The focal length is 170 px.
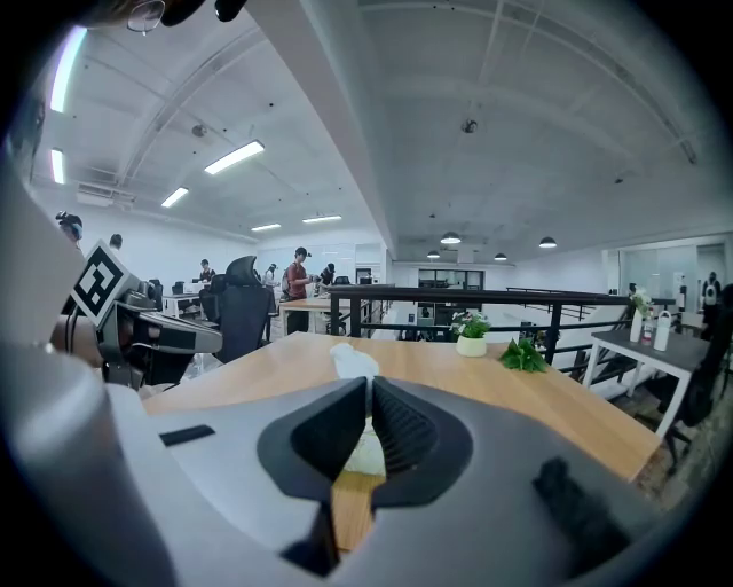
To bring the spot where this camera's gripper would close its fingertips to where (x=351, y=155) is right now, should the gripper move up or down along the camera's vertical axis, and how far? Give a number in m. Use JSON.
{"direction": "up", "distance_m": 1.296}

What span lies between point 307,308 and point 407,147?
3.171 m

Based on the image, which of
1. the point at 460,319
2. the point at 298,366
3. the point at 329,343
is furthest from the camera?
the point at 329,343

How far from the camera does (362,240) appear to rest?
542.8cm

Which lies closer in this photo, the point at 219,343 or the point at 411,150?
the point at 219,343

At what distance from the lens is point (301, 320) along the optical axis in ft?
9.507

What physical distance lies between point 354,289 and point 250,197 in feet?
17.063

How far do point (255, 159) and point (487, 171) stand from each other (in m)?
4.813

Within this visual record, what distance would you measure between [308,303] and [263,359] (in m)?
1.704

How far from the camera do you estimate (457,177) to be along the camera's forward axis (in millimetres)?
3083

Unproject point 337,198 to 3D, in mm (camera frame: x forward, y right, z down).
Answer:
(4694, -980, -2817)

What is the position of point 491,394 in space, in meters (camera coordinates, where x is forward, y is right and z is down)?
(0.376, 0.331, 0.275)

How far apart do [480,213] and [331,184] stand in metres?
4.269

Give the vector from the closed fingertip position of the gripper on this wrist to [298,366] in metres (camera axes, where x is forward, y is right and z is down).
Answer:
(0.451, -0.246, 0.200)

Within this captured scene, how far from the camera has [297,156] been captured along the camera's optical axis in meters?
2.936

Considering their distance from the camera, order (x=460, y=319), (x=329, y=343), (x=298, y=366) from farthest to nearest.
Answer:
(x=329, y=343)
(x=460, y=319)
(x=298, y=366)

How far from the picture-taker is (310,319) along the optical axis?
10.139 ft

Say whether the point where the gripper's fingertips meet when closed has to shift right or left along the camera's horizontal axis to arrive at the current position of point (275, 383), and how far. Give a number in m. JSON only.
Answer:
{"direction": "left", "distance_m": 0.271}

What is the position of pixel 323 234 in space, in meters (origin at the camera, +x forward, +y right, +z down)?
(5.543, -1.578, -2.011)

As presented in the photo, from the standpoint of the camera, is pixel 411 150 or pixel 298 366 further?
pixel 411 150

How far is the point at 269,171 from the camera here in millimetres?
3131

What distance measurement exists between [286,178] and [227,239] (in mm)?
2967

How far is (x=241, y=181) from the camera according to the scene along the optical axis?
3.246m

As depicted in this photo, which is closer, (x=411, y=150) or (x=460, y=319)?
(x=460, y=319)

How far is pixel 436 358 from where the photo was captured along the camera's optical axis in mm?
638

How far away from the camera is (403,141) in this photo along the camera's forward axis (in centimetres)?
239.1

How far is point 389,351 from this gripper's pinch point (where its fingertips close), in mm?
646
